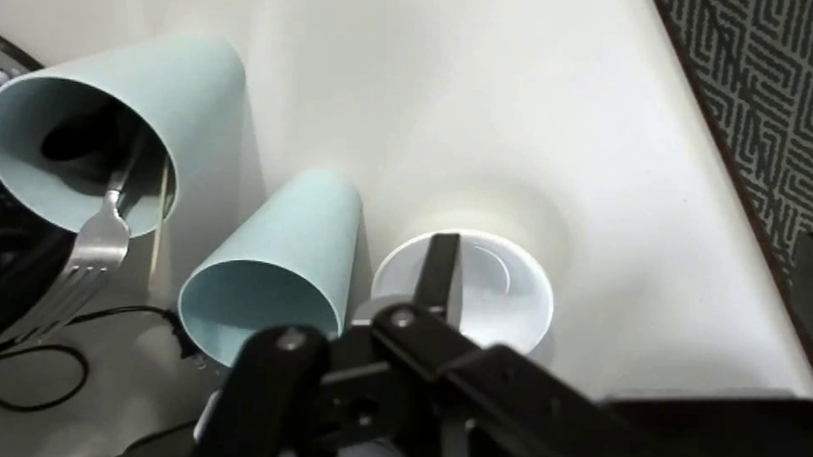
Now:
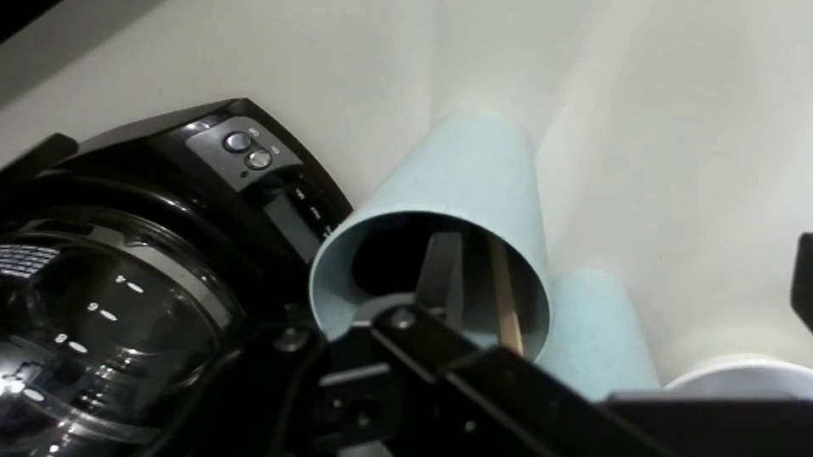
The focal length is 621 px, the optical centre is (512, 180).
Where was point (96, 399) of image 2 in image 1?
out of view
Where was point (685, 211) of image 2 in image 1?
[378, 111]
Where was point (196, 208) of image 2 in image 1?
out of view
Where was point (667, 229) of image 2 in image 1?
[369, 128]
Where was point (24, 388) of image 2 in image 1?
out of view
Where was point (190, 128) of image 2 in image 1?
out of view
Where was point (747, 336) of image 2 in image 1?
[457, 219]
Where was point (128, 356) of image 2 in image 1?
out of view
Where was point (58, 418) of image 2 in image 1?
out of view
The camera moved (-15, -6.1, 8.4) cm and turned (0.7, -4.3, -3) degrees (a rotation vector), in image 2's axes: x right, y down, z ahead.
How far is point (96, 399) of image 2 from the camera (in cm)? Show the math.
Match in image 1: out of view, so can't triangulate
Depth ≈ 26.5 cm
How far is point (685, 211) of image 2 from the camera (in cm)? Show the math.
Match in image 1: (378, 111)
Lens distortion: small
With the camera's turn undone = (378, 111) rotated by (-0.7, 4.3, 3) degrees = (430, 114)
Disparity in x = 430 - 685 = -255 px
Pixels from centre = 430 - 512 = -82 px
Depth = (focal length × move right - pixels from centre × move ahead) / disparity = (621 × (-15) - (-82) × 8.4) / (-255) = (-9315 - (-688.8)) / (-255) = -8626.2 / (-255) = 33.8 cm
